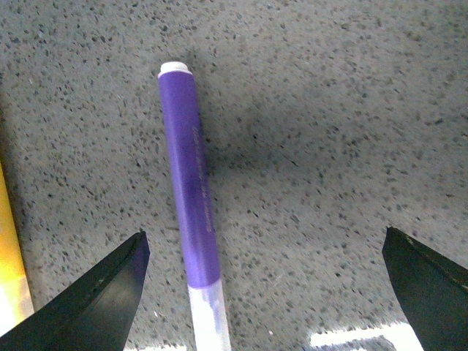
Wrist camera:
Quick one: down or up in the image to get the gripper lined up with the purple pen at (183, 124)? up
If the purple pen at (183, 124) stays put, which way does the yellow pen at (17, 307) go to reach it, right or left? right
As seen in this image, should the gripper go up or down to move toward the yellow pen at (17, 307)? down
